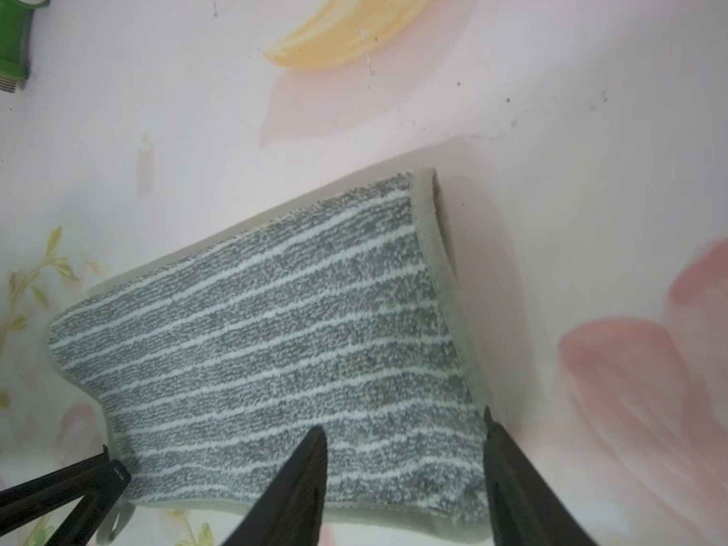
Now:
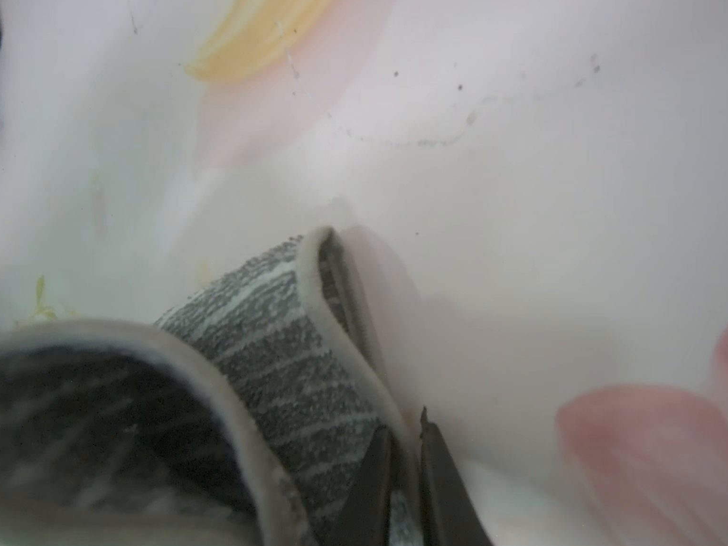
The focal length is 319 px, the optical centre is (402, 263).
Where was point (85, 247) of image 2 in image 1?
[121, 200]
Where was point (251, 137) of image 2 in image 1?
[322, 117]
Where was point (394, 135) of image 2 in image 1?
[452, 129]
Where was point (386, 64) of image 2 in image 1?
[451, 76]
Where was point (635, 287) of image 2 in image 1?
[620, 249]
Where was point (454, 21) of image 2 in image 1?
[508, 53]
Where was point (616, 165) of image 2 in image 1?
[614, 165]
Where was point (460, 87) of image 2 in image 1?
[508, 100]
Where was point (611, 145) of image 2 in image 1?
[611, 151]
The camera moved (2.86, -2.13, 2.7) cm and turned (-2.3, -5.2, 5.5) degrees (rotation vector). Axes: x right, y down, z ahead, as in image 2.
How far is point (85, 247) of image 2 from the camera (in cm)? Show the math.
In image 1: (121, 200)
Lens distortion: small
Without the rotation = (121, 200) rotated by (2.3, 5.2, -5.5) degrees = (162, 216)
Disparity in x = 162 − 85 = 77 px
Pixels from centre = 162 − 402 = -240 px
Depth = (focal length × move right − pixels from centre × move ahead) / disparity = (319 × 2.86 − (-240) × 2.7) / 77 = (912.34 − (-648)) / 77 = 1560.34 / 77 = 20.3 cm
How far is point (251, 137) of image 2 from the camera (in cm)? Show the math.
In image 1: (322, 117)
Lens distortion: small, but non-square pixels can throw off triangulation
Depth by eye ≈ 12.4 cm
